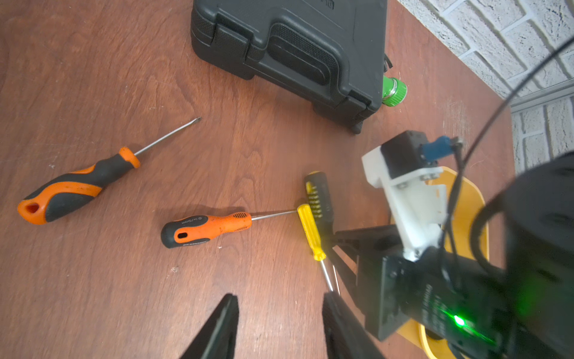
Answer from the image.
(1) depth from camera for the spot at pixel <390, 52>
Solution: 0.392 metres
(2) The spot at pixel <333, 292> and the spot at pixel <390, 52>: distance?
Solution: 0.458 metres
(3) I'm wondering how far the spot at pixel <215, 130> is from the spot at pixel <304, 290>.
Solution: 0.210 metres
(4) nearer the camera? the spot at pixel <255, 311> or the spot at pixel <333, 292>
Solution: the spot at pixel <333, 292>
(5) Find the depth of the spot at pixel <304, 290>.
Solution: 0.252 metres
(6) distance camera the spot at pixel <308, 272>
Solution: 0.258 metres
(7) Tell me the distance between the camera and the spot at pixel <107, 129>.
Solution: 0.187 metres
